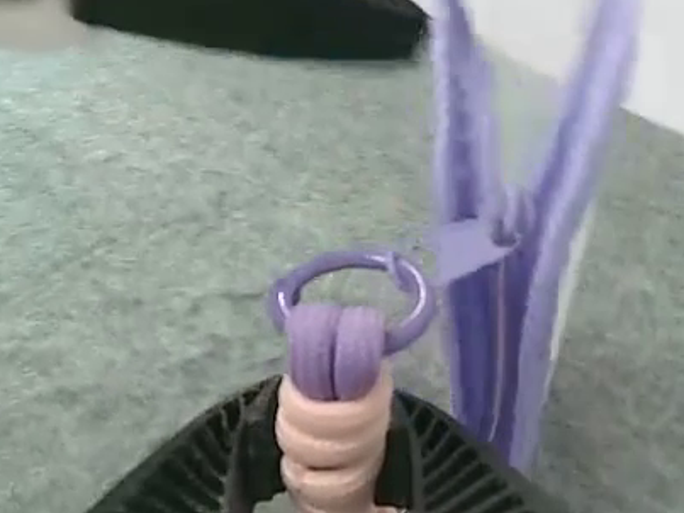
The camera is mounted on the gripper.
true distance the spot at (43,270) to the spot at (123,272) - 0.04 m
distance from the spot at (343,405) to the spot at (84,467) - 0.23 m
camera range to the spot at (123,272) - 0.38 m
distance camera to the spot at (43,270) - 0.38 m
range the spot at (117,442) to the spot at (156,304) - 0.07 m
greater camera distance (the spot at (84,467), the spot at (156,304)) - The spot at (156,304)
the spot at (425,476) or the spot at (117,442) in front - The spot at (425,476)
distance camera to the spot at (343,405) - 0.10 m
